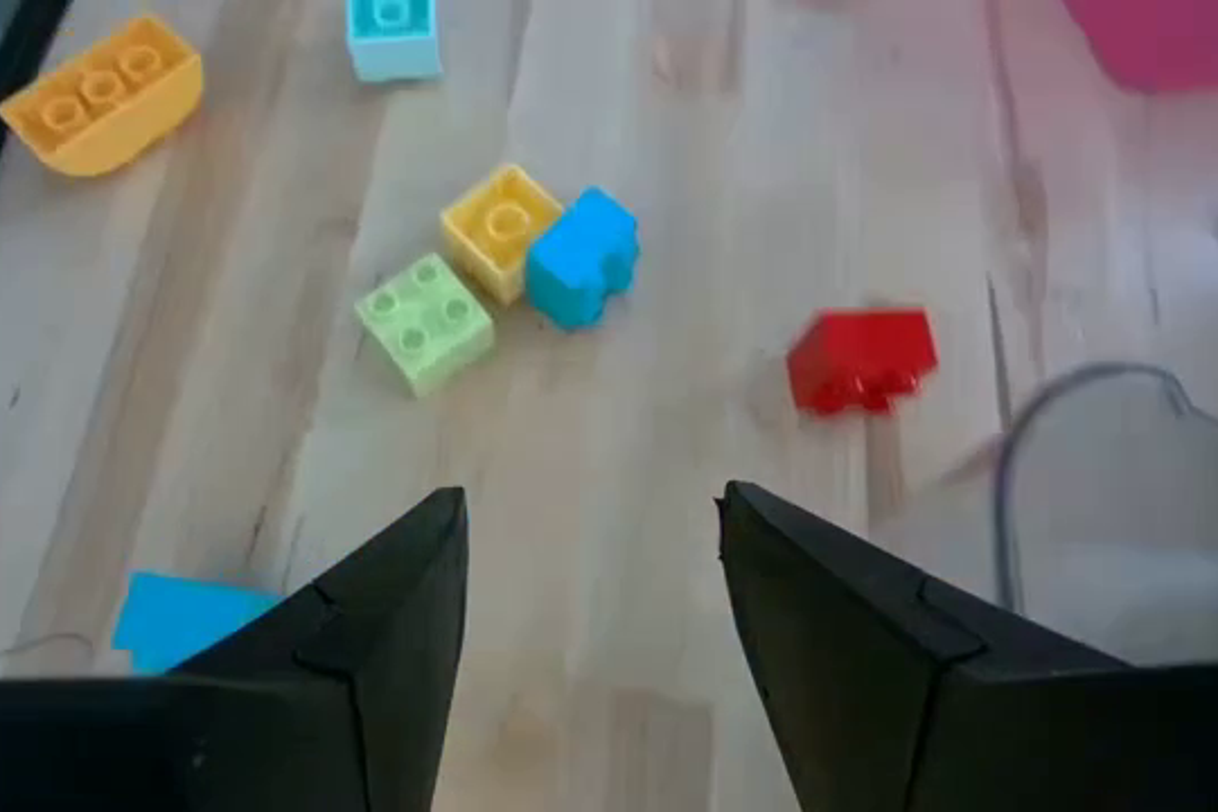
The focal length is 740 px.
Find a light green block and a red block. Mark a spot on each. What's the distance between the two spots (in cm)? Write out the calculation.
Light green block: pixel (425, 323), depth ≈ 22.6 cm
Red block: pixel (860, 359), depth ≈ 20.9 cm
Difference across the image ≈ 12.7 cm
Depth difference = 22.6 - 20.9 = 1.7 cm
Total distance = sqrt(difference across the image^2 + depth difference^2) = sqrt(12.7^2 + 1.7^2) = 12.8 cm
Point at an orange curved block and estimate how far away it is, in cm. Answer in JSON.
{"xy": [100, 91], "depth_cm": 25.7}
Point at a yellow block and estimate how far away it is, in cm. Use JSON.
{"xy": [497, 222], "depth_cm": 23.9}
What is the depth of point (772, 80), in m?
0.283
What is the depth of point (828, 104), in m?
0.278
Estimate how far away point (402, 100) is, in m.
0.280
